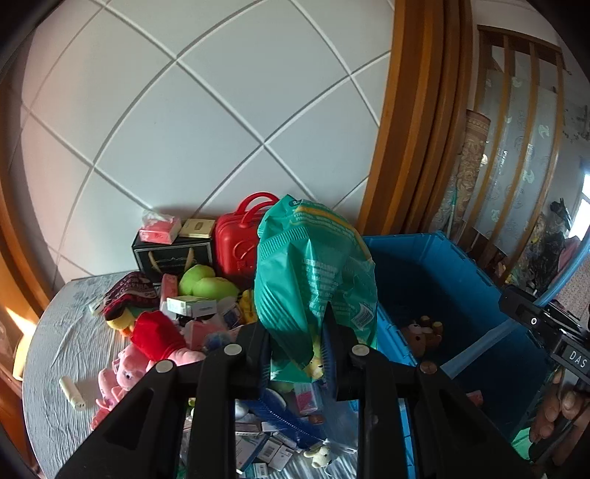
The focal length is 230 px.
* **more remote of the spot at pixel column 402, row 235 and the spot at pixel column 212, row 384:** The spot at pixel column 402, row 235
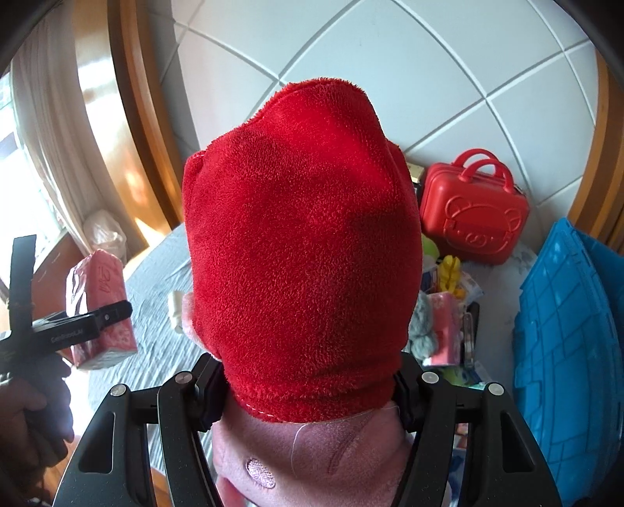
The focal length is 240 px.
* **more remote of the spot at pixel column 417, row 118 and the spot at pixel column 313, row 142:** The spot at pixel column 417, row 118
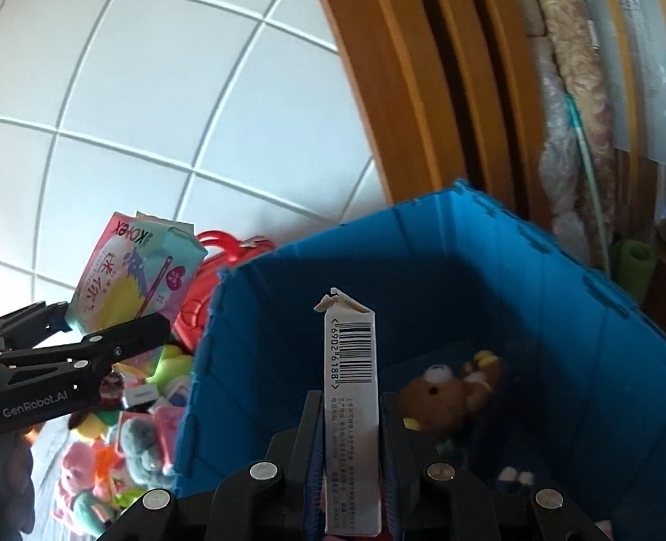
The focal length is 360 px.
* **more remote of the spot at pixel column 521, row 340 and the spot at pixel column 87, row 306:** The spot at pixel column 521, row 340
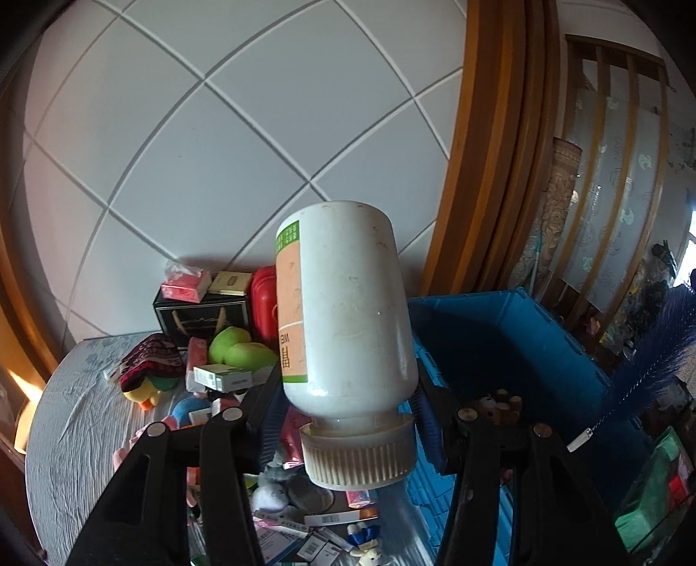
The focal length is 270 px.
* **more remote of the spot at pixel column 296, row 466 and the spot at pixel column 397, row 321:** The spot at pixel column 296, row 466
